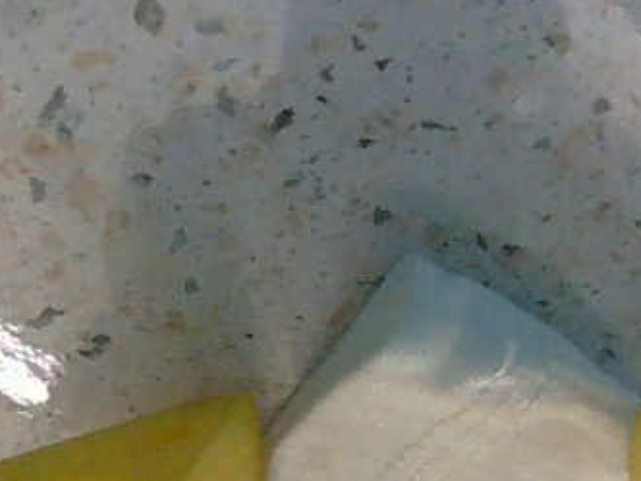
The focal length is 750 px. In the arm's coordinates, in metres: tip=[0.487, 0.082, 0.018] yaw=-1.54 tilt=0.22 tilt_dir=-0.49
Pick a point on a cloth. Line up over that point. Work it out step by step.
Cloth: pixel (445, 474)
Spot straight below the gripper: (444, 439)
Gap right in the picture ≈ 0.000 m
Gap up in the picture ≈ -0.004 m
Picture right, in the arm's axes = (cos(yaw), sin(yaw)) = (cos(-1.54), sin(-1.54)) = (0.031, -1.000)
Picture up, in the arm's axes = (-sin(yaw), cos(yaw)) = (1.000, 0.031)
Move = gap right × picture right + gap up × picture up = 0.000 × (0.031, -1.000) + (-0.004) × (1.000, 0.031) = (-0.004, 0.000) m
Target = tip + move = (0.487, 0.082) + (-0.004, 0.000) = (0.483, 0.082) m
Distance to move = √((-0.004)² + 0.000²) = 0.004 m
Lined up to begin with (within 0.02 m)? 0.004 < 0.02, so yes
